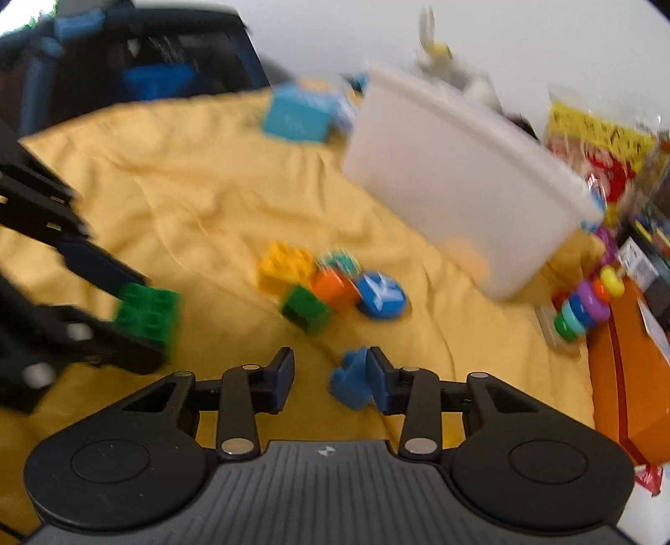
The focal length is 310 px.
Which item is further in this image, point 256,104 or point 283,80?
point 283,80

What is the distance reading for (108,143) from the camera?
0.247m

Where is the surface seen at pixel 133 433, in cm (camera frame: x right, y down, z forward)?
(-4.2, 3.2, 5.1)

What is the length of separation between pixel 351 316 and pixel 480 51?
749 millimetres

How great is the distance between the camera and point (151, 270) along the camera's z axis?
0.178m

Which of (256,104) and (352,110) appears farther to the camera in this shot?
(352,110)

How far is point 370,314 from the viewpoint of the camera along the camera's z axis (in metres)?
0.213

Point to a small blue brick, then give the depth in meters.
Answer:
[349, 384], 0.155 meters

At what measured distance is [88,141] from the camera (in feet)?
0.782

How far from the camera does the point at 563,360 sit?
25.6cm

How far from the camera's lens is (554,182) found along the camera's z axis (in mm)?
191

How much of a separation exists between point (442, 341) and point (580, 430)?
0.568ft

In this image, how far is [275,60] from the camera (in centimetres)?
88.1

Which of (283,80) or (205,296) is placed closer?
(205,296)

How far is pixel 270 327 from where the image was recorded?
0.600 feet

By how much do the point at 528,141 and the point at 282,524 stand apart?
436mm

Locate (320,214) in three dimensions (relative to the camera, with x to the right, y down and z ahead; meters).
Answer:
(-0.010, -0.059, 0.271)

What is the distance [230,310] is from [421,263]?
165 millimetres
